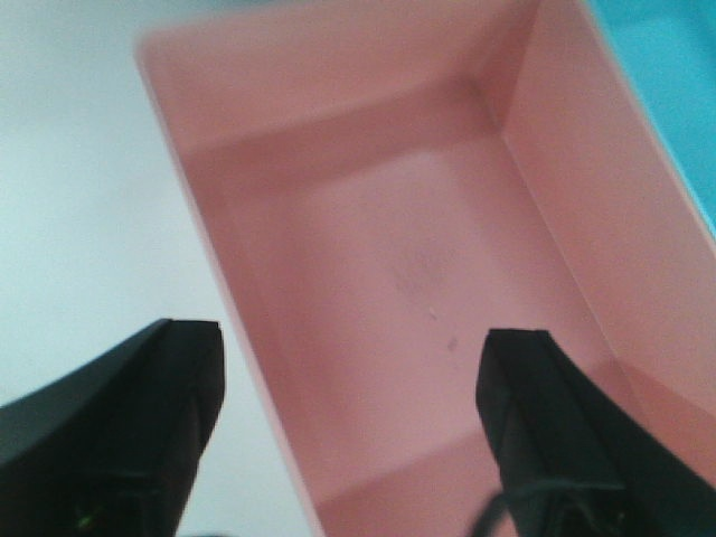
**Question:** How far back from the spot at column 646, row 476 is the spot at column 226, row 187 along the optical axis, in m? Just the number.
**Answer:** 0.282

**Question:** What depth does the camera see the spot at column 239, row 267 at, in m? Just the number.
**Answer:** 0.341

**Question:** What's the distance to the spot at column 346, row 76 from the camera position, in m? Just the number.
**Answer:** 0.344

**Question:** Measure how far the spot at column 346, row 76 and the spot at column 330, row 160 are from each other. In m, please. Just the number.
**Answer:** 0.054

